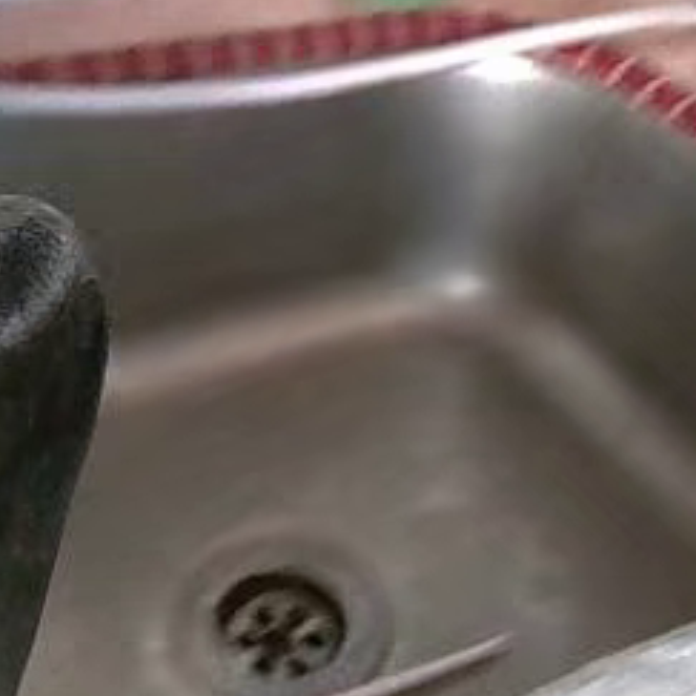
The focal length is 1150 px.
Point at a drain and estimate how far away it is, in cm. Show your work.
Location: (284, 617)
Opposite edges: (175, 653), (373, 587)
Size in the image = √((373 - 175)² + (653 - 587)²) = 209 px
Real size ≈ 8.2 cm
Distance = focal length · real size / size in the image = 1150 · 8.2 / 209 = 45.1 cm
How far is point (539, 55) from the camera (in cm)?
54.0
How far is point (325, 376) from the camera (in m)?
0.55
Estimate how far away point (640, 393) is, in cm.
53.3
